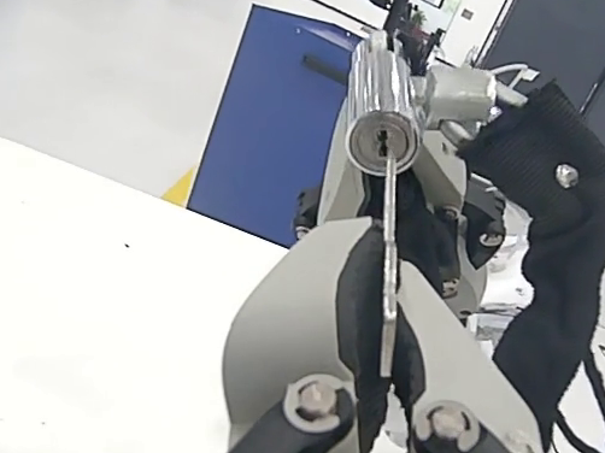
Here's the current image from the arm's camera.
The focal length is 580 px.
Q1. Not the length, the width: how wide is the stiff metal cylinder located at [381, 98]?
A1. It's about 0.018m across.

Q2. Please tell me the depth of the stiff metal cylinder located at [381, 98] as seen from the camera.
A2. I'd estimate 0.150m.

